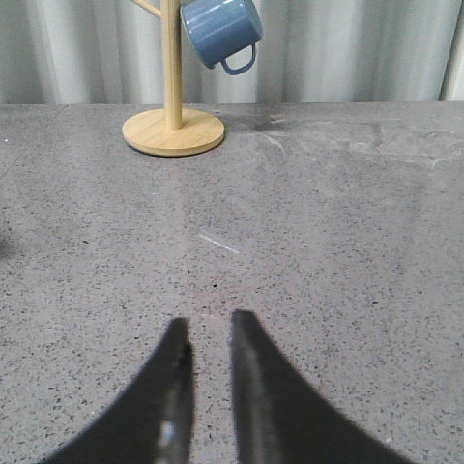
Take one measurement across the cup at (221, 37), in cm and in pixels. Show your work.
Actual span ≈ 7.9 cm
Endpoints: (188, 37), (261, 37)
Span in the image = 261 - 188 = 73 px
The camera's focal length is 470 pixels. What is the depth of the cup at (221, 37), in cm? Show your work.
Distance = focal length * actual span / span in the image = 470 * 7.9 / 73 = 50.9 cm
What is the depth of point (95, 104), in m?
0.705
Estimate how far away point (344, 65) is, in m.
0.699
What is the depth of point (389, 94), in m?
0.722
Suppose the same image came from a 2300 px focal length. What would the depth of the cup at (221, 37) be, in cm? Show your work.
Distance = focal length * actual span / span in the image = 2300 * 7.9 / 73 = 248.9 cm
